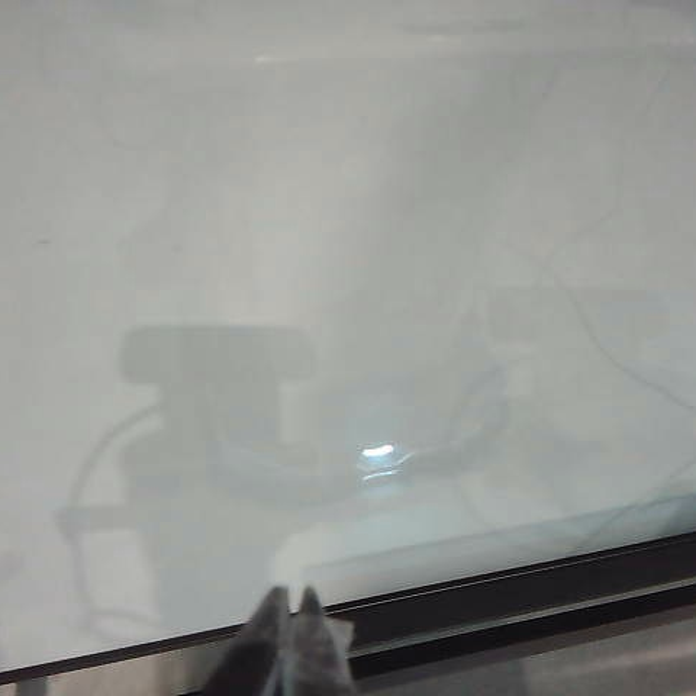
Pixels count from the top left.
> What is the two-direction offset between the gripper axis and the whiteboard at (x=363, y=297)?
0.4in to the right / 2.9in down
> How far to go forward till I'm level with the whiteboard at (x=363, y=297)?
10.6in
